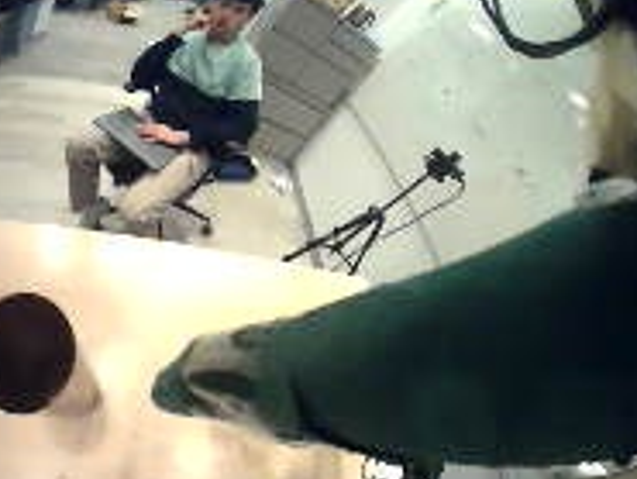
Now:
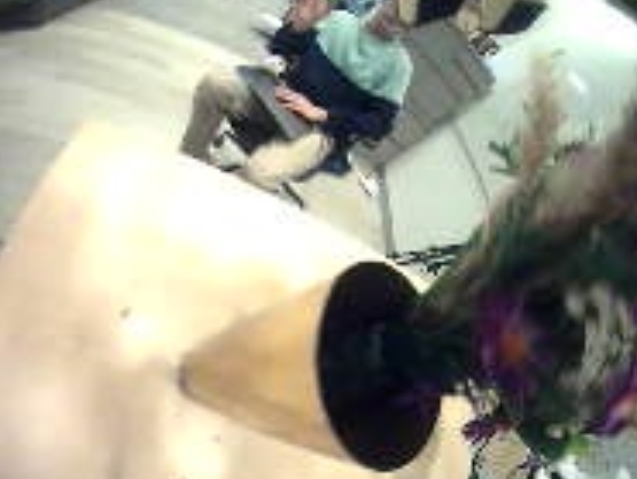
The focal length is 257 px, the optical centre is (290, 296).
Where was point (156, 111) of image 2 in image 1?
[55, 168]
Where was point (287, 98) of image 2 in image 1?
[147, 132]
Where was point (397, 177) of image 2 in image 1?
[307, 167]
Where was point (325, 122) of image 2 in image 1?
[189, 142]
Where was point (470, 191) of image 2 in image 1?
[373, 164]
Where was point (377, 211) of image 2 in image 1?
[292, 206]
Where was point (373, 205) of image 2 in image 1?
[287, 200]
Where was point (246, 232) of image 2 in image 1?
[83, 273]
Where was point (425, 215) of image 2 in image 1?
[336, 198]
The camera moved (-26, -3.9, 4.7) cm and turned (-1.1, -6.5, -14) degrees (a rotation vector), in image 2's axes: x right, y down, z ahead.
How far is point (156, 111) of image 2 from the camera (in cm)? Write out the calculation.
In image 1: (55, 168)
Lens distortion: too large to triangulate
Depth ≈ 109.4 cm
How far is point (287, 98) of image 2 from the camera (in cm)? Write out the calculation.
In image 1: (147, 132)
Lens distortion: too large to triangulate
Depth ≈ 75.3 cm
